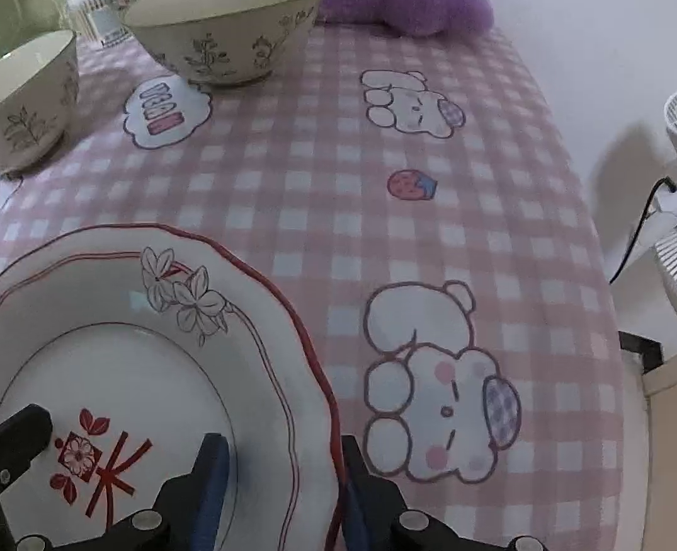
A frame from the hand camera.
what depth is the spot at [515, 246] at
Use inches. Format: JSON
=> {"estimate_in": 6.8}
If you measured straight from the spot at [197, 310] to the spot at [515, 246] with a ruler, what would you get, in inches? Format: JSON
=> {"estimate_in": 5.7}
Measured from the camera, is the spot at [566, 232] farther than the spot at [281, 384]? Format: JSON
=> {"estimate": true}
What is the distance between the camera and the spot at [293, 342], in inches? Format: JSON
=> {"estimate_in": 4.4}
